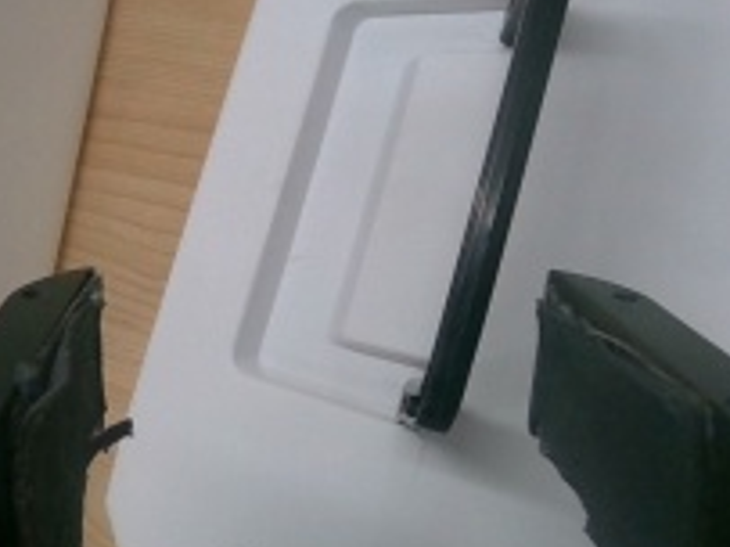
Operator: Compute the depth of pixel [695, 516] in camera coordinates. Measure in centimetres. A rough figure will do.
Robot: 7 centimetres
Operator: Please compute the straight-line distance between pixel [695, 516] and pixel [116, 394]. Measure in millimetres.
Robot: 229 millimetres
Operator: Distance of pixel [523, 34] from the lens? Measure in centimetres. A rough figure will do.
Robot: 16 centimetres
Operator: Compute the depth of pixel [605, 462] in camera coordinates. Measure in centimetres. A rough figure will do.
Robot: 9 centimetres
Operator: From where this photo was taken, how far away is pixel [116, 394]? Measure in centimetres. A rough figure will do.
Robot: 27 centimetres
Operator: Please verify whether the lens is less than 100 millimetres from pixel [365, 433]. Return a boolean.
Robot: false
